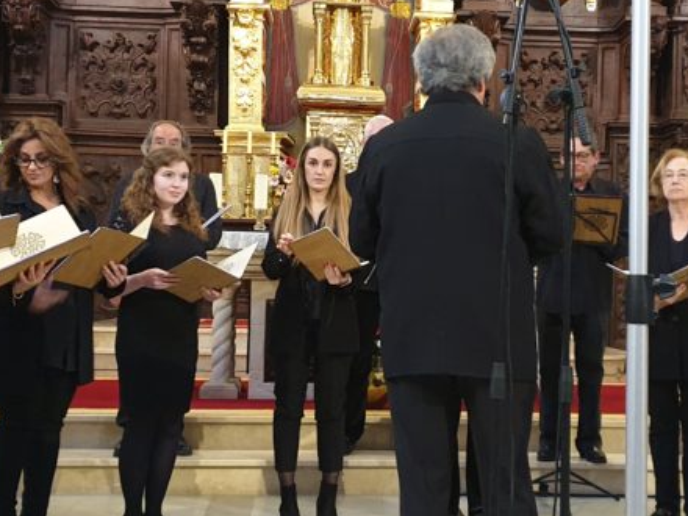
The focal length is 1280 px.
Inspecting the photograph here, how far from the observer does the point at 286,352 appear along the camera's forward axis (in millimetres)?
5265

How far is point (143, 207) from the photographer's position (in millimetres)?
5041

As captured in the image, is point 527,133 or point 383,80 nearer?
point 527,133

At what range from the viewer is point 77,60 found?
12.5 meters

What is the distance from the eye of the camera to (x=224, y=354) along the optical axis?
758cm

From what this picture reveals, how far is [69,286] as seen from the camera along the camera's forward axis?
4.57 metres

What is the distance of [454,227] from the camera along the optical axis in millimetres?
3243

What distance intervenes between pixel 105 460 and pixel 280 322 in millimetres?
1451

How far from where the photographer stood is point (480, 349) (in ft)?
10.6

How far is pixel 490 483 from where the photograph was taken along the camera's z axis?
309cm

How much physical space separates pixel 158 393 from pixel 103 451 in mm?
1775

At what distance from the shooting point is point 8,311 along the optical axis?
14.8ft

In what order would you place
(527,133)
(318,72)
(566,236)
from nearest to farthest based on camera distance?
1. (566,236)
2. (527,133)
3. (318,72)

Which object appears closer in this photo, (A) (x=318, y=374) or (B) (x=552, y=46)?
(A) (x=318, y=374)

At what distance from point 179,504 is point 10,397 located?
1618 millimetres

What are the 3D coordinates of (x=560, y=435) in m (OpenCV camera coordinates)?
(0.42, 0.34, 2.44)

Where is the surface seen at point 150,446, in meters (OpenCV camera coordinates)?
(-0.75, 0.73, 5.06)

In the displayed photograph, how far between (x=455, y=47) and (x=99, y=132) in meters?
9.33

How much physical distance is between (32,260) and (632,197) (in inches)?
93.9

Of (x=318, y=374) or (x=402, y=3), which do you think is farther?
(x=402, y=3)

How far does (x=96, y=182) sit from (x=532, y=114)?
4189 mm

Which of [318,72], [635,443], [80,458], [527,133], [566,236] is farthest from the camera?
[318,72]

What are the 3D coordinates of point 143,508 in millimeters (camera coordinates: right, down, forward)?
(-801, 1006, 5203)
